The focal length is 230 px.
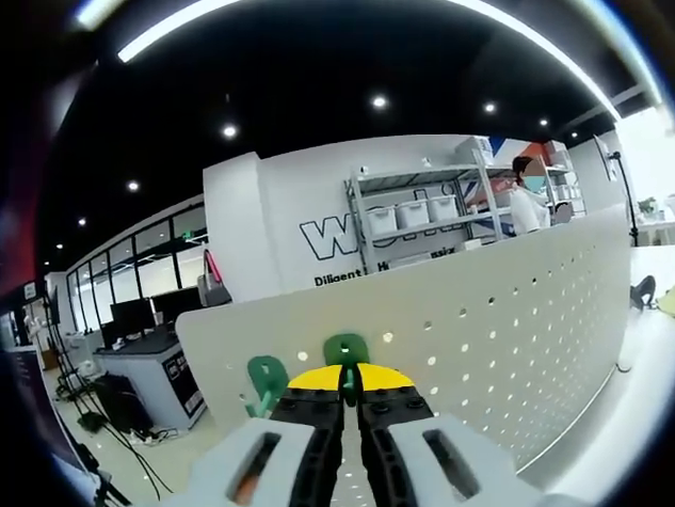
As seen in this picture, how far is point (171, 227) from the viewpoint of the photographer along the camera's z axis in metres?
2.980

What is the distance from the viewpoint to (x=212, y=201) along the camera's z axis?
2270mm

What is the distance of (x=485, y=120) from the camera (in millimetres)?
2551

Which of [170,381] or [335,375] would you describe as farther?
[170,381]

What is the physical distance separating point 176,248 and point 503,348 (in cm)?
395.3

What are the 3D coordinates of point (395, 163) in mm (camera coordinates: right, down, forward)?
(724, -1144, 2647)

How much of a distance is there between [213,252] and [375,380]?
8.434ft

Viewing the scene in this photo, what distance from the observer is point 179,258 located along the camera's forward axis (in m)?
2.969

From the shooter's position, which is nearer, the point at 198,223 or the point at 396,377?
the point at 396,377

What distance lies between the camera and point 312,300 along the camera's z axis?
0.402 ft

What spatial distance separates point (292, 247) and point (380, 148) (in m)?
1.660

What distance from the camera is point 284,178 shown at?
8.486 ft

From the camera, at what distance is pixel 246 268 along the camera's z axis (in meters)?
2.261

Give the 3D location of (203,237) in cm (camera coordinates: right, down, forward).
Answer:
(-204.8, -25.3, 299.6)

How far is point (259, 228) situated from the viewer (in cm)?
228.5

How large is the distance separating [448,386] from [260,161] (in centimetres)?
289.3

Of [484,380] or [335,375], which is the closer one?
[335,375]

